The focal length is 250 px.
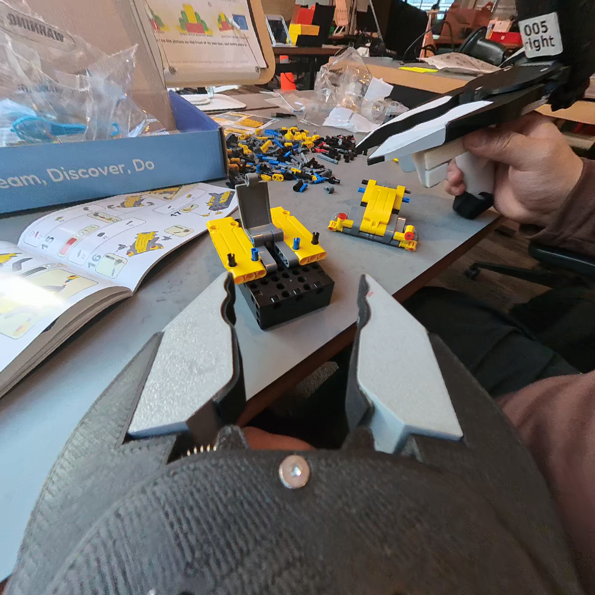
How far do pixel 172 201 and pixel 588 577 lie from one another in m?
0.389

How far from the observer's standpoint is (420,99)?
2.231 ft

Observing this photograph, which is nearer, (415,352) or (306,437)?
(415,352)

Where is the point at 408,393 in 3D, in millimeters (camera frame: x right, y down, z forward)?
(31, 27, 69)

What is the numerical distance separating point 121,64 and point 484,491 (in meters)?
0.388

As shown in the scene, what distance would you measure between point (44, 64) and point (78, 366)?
0.224 m

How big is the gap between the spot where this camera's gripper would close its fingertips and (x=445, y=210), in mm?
262

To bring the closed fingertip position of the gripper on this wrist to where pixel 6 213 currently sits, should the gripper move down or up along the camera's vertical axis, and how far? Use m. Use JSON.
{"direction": "up", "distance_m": 0.069}

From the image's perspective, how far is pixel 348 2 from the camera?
4.818 m

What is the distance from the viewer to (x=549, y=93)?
0.677ft

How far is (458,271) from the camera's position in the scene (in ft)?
4.258

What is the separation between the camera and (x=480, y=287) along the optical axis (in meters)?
1.217

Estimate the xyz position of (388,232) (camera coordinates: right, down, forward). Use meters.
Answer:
(0.087, -0.062, 0.239)

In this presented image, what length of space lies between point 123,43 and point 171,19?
0.134 m

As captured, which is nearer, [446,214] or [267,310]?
[267,310]

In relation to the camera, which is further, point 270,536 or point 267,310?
point 267,310

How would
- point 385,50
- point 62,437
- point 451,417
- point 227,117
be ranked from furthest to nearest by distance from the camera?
point 385,50 → point 227,117 → point 62,437 → point 451,417

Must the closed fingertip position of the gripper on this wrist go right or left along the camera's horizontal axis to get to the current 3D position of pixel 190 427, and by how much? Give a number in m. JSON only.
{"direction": "left", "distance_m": 0.026}

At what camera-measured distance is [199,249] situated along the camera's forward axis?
0.228 meters

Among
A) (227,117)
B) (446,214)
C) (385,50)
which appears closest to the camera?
(446,214)

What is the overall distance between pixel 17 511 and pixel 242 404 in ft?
0.378

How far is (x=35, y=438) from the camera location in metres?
0.122

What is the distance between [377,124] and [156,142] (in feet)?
1.514

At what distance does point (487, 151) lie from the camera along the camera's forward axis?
22.6 centimetres

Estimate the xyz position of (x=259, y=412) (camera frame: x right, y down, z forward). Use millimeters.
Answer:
(-23, 70, 152)

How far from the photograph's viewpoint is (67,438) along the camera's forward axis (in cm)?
12.2

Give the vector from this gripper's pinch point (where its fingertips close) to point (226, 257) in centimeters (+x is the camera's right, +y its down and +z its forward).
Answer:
(-4.9, -1.3, 2.2)
